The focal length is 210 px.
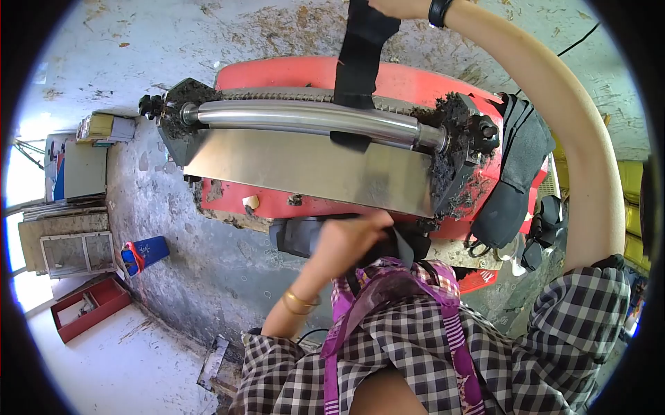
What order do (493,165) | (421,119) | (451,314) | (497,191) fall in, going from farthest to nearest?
(421,119)
(497,191)
(493,165)
(451,314)

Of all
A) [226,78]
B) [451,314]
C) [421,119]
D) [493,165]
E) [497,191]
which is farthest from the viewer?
[226,78]

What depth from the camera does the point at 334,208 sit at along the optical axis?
1.758ft

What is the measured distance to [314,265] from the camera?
30.1 centimetres

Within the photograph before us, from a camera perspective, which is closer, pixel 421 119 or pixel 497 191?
pixel 497 191

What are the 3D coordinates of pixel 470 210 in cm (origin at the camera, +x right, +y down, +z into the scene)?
(21.4, 0.5, 28.2)

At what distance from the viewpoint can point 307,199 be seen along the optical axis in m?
0.544

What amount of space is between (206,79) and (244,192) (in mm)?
922

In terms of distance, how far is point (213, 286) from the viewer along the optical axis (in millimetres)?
1451

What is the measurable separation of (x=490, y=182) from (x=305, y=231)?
0.408 metres

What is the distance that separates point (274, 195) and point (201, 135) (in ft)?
0.813

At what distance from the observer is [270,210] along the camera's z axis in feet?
1.833

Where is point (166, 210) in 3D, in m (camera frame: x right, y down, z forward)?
(-1.439, 0.033, 1.426)

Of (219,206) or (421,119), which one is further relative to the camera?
(219,206)

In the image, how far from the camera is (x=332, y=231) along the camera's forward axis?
29.5cm

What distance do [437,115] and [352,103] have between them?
0.501ft

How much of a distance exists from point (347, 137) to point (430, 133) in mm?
128

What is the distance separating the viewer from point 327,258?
11.52 inches

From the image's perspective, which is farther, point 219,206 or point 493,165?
point 219,206

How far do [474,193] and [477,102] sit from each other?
0.449 ft

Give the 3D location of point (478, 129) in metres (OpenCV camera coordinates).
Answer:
(0.161, -0.086, 0.185)

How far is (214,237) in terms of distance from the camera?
1393 millimetres

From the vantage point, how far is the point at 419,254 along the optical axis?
51.1cm
